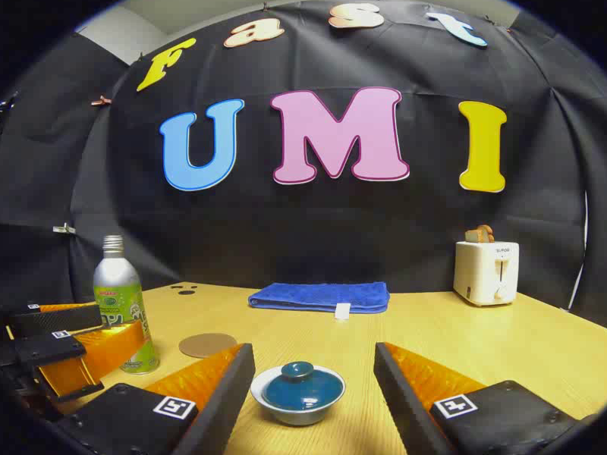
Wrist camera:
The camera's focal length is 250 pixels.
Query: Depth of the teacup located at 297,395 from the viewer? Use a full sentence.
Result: Along the camera's viewing axis, the teacup located at 297,395 is 0.143 m out.
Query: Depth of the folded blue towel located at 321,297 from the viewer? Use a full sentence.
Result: Along the camera's viewing axis, the folded blue towel located at 321,297 is 0.617 m out.
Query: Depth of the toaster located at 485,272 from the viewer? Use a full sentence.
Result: Along the camera's viewing axis, the toaster located at 485,272 is 0.433 m out.
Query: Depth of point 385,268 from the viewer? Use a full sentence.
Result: Along the camera's viewing axis, point 385,268 is 0.691 m out.
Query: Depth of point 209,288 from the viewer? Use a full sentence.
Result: Along the camera's viewing axis, point 209,288 is 0.804 m out.
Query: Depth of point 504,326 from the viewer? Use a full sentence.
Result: Along the camera's viewing axis, point 504,326 is 0.306 m out.
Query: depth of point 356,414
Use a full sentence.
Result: Looking through the camera, point 356,414 is about 0.164 m away.
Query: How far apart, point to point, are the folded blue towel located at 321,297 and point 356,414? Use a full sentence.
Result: Point 356,414 lies at a distance from the folded blue towel located at 321,297 of about 0.453 m.
